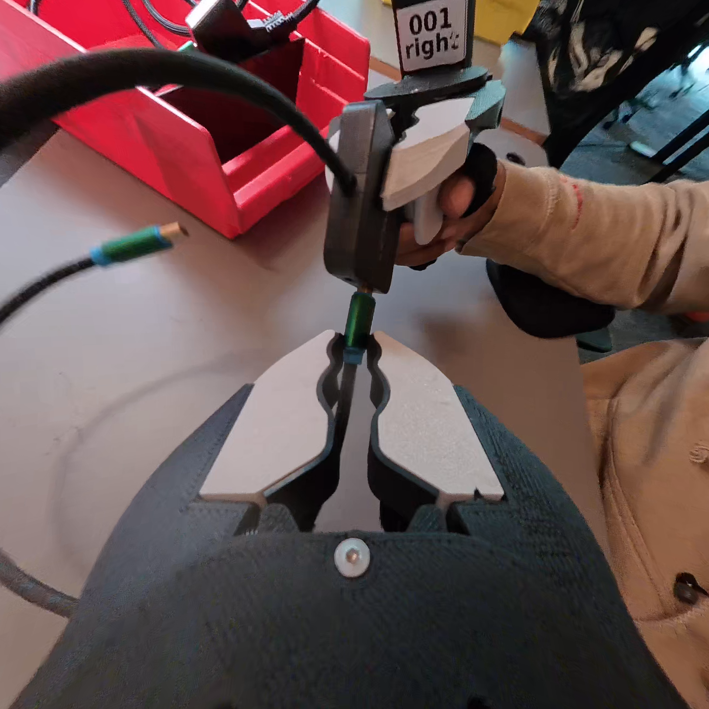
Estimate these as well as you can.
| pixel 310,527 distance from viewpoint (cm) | 20.3 |
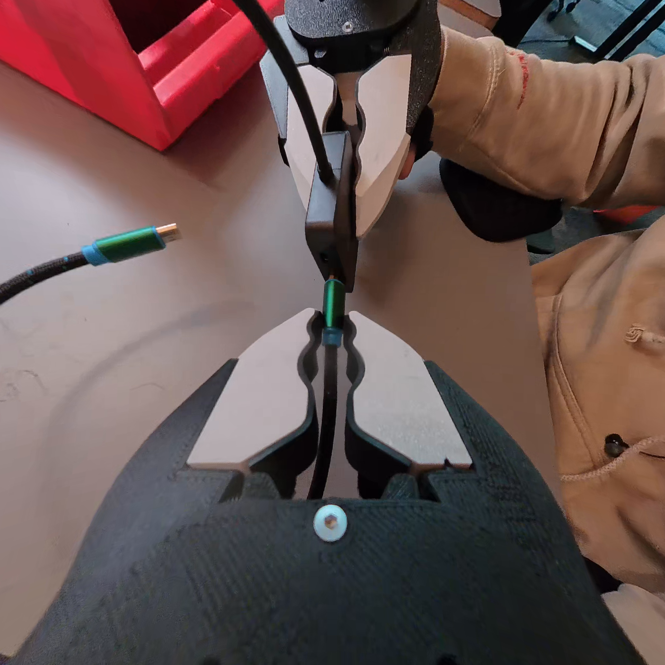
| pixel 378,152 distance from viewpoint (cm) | 14.4 |
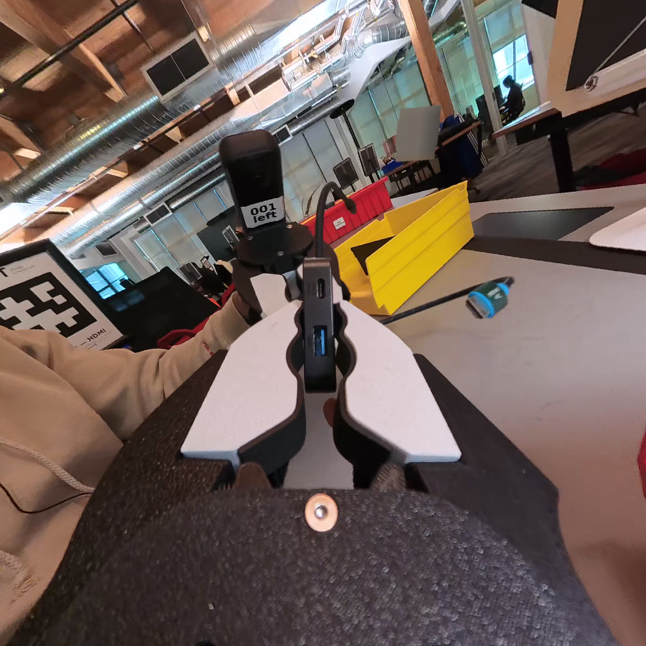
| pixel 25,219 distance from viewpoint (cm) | 362.2 |
